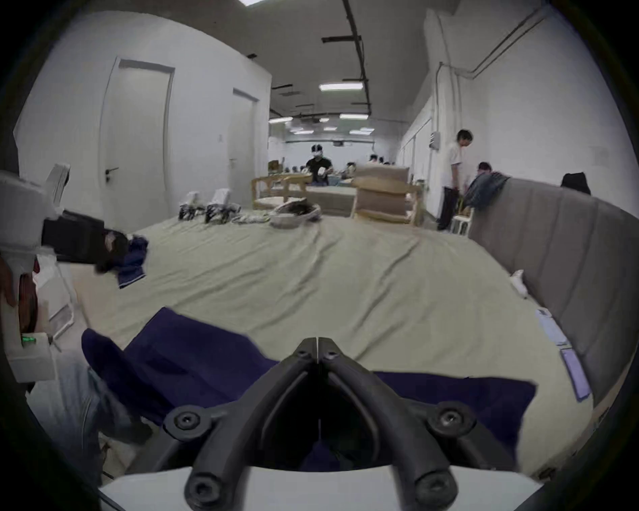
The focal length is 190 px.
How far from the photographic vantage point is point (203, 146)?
81.32 inches

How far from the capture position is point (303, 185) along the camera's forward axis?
163.5cm

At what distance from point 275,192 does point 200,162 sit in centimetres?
125.6

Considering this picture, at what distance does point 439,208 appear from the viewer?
310.1cm

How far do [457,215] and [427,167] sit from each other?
82.90 inches

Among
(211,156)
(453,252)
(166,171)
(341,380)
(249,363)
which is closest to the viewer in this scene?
(341,380)

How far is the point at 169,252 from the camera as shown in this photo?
0.571 m

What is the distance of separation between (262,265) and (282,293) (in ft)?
0.469

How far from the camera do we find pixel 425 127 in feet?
12.267

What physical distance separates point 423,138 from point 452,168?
2694 millimetres

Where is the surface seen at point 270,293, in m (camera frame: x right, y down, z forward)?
(-0.105, 0.082, 0.401)

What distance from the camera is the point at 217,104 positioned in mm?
1986

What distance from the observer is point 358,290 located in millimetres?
423

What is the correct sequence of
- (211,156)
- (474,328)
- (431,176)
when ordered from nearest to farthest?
(474,328) < (211,156) < (431,176)

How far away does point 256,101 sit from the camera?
2823 mm

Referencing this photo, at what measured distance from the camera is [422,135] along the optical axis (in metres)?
4.110

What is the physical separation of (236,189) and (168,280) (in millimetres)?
3095

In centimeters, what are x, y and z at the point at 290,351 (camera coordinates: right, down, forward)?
(-4.4, 14.7, 26.7)

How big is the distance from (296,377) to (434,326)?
348 millimetres

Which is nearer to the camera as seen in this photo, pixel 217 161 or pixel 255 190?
pixel 255 190

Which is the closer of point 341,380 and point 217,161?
point 341,380

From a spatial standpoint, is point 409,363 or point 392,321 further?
point 392,321

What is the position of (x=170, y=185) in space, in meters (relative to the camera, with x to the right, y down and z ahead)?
(-1.790, -0.845, 1.746)
